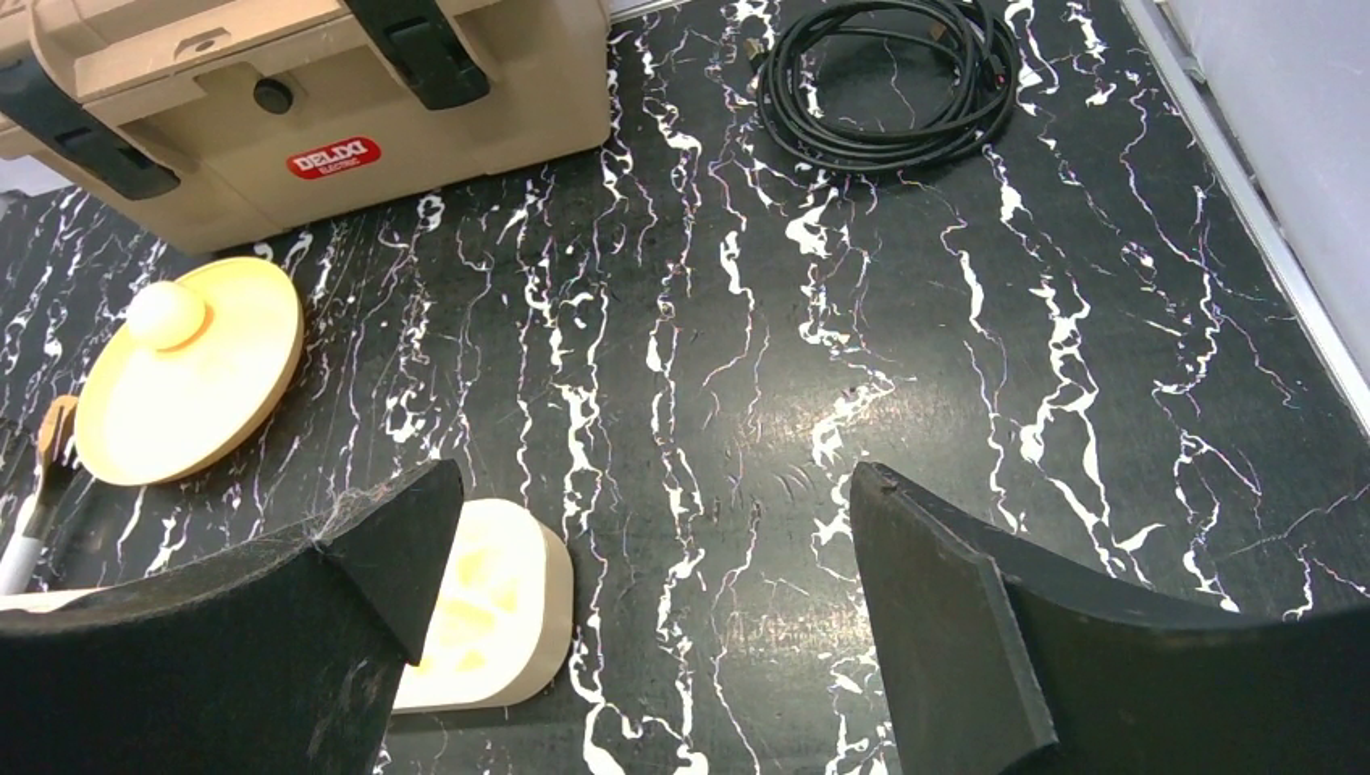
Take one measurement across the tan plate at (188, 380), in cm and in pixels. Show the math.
True span ≈ 19.5 cm
Opposite edges: (123, 484), (262, 261)
Span in the image = √((262 - 123)² + (484 - 261)²) = 263 px
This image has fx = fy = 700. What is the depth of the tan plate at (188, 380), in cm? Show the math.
Distance from the camera = focal length × true span / span in the image = 700 × 19.5 / 263 = 51.9 cm
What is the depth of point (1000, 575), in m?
0.08
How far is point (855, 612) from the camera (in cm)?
34.9
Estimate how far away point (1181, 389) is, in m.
0.35
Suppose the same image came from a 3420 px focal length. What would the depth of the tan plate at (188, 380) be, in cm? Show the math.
Distance from the camera = focal length × true span / span in the image = 3420 × 19.5 / 263 = 253.6 cm
